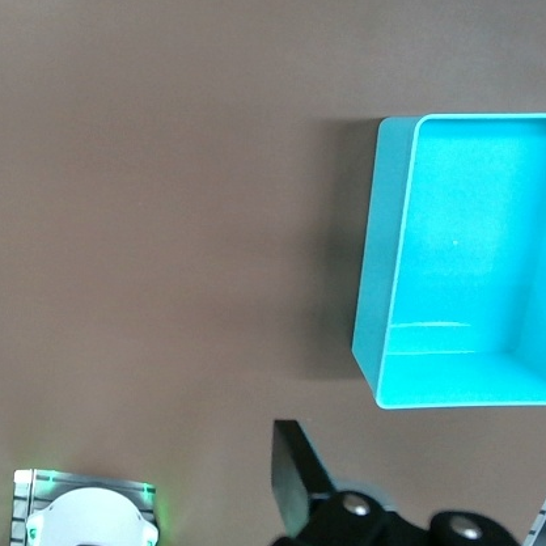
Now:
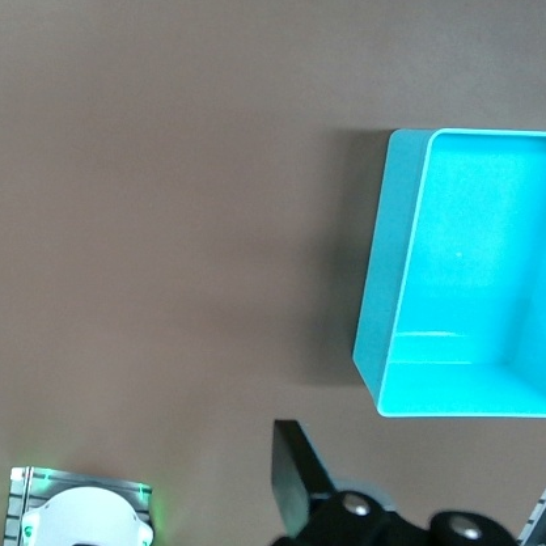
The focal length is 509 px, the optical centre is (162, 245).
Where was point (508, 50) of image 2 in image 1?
[497, 32]
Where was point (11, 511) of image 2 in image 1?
[16, 514]
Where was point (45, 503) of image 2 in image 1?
[49, 505]
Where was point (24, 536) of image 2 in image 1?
[29, 538]
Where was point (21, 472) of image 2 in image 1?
[25, 474]
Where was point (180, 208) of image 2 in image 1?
[170, 206]
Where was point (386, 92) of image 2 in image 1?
[374, 80]
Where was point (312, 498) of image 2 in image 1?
on the gripper
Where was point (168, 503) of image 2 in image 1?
[172, 502]
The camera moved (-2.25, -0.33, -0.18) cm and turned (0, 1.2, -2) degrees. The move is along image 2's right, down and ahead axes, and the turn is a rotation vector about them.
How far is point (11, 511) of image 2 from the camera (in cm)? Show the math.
Same point in image 1: (16, 514)
Lens distortion: small
With the camera's turn undone = (16, 514) rotated by (0, -1.2, 2) degrees = (-5, 510)
Parallax in x = -5 - 11 = -16 px
Pixels from centre = -5 - 162 = -167 px
Depth = (focal length · move right - pixels from centre · move ahead) / parallax = (509 · (-2.25) - (-167) · (-0.18)) / (-16) = (-1145.25 - 30.06) / (-16) = -1175.31 / (-16) = 73.5 cm
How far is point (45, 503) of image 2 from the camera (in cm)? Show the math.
Same point in image 1: (49, 505)
Lens distortion: small
With the camera's turn undone = (49, 505) rotated by (0, -1.2, 2) degrees = (29, 502)
Parallax in x = 29 - 45 = -16 px
Pixels from centre = 29 - 162 = -133 px
Depth = (focal length · move right - pixels from centre · move ahead) / parallax = (509 · (-2.25) - (-133) · (-0.18)) / (-16) = (-1145.25 - 23.94) / (-16) = -1169.19 / (-16) = 73.1 cm
